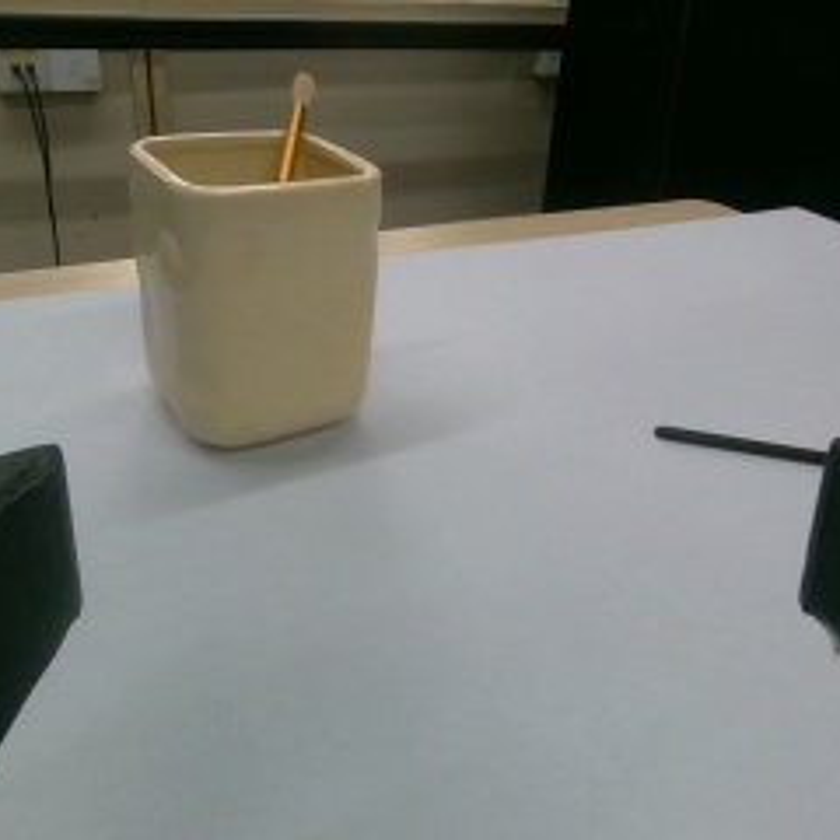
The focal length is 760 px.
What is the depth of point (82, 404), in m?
0.340
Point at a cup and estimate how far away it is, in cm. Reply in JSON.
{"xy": [257, 246], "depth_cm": 26.7}
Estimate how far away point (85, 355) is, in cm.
37.8
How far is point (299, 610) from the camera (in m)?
0.246
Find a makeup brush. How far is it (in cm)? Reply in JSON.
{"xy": [306, 85], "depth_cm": 32.6}
